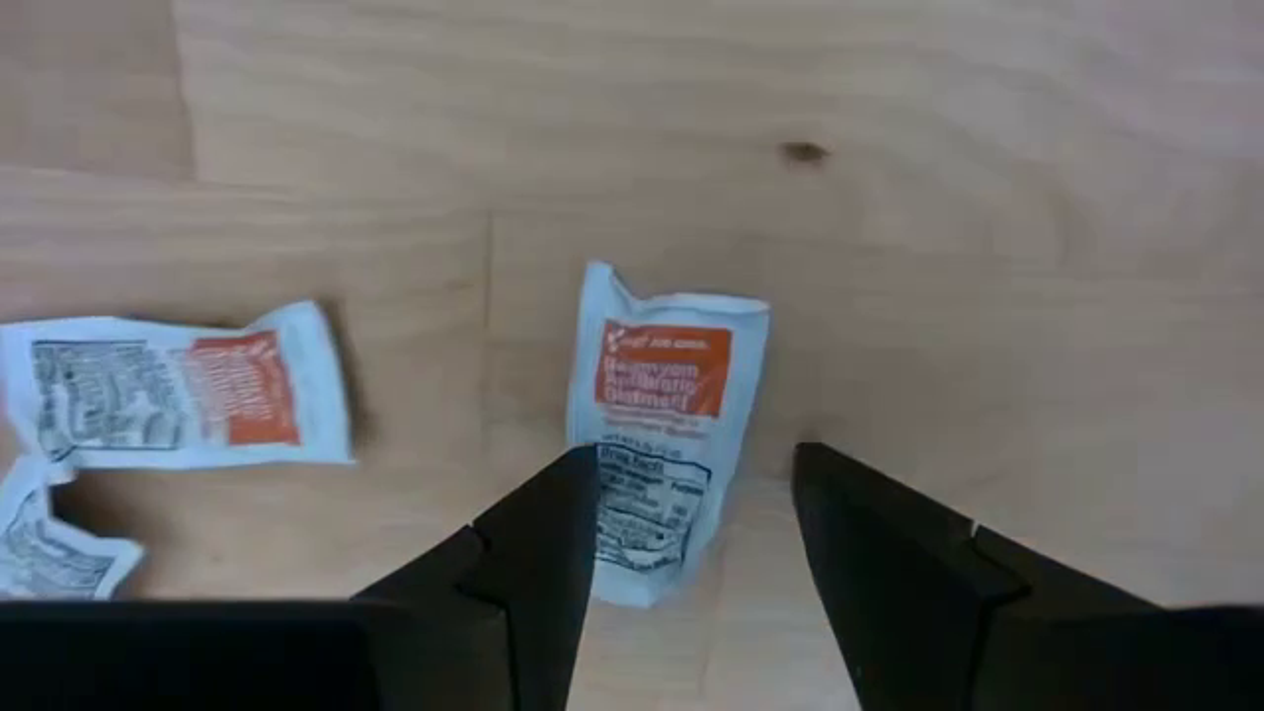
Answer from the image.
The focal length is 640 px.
(1) is the white-and-orange packet at (662, 453) thinner than 1 cm across
Solution: No
(2) Report the depth value at the white-and-orange packet at (662, 453). Give it in cm. A rough figure will do. Tell me briefly.
Solution: 11 cm, roughly.
